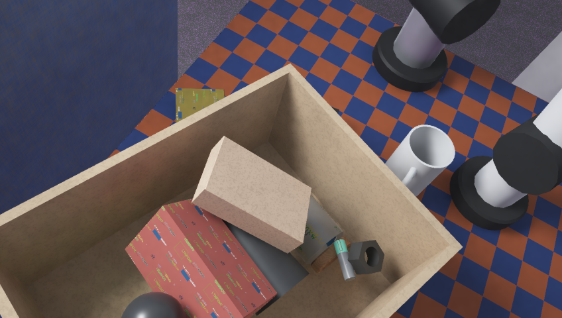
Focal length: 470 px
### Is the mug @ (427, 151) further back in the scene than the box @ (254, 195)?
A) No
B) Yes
B) Yes

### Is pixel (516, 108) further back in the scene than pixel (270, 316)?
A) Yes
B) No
A) Yes

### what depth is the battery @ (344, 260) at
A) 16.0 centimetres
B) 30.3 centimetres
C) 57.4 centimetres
C) 57.4 centimetres

